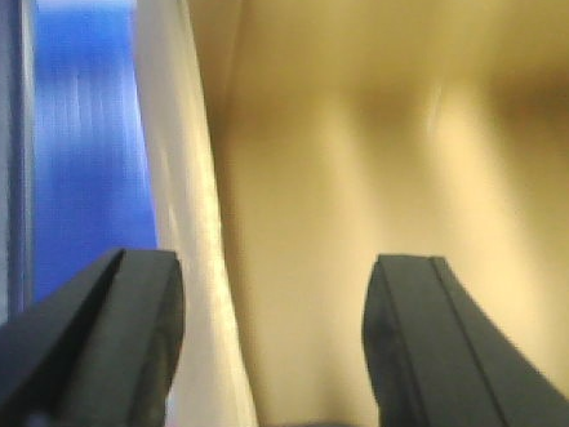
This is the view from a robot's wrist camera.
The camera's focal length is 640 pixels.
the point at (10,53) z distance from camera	19.1 in
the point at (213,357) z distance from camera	6.6 in
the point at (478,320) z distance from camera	3.9 in
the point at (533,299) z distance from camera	15.6 in
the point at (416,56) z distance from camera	16.0 in
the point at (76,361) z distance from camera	3.4 in
